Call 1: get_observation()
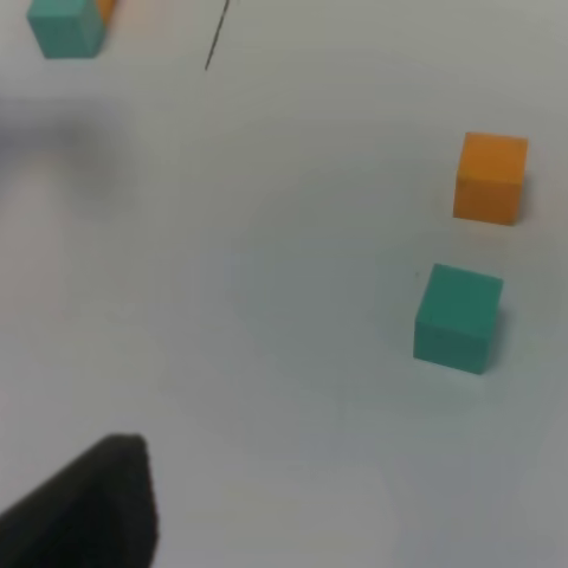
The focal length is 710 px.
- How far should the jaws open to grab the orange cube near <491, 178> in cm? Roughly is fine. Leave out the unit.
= 4
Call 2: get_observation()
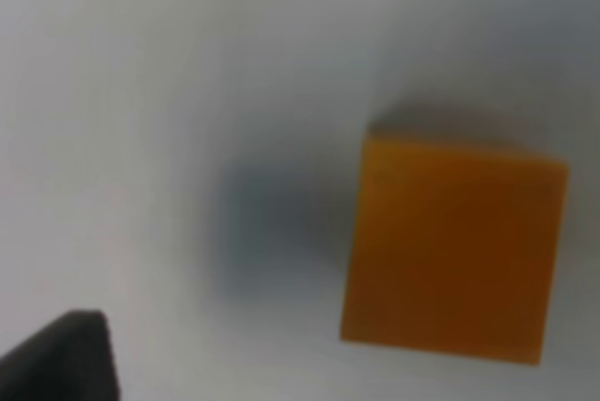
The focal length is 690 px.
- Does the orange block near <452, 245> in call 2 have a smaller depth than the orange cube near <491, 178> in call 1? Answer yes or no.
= yes
